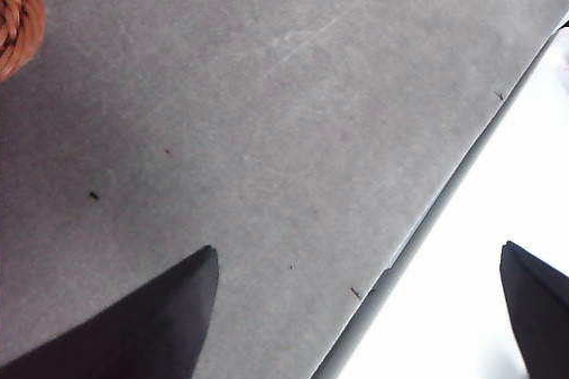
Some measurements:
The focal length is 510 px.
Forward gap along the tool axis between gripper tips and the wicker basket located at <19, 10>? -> Around 112 mm forward.
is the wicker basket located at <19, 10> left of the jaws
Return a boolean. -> True
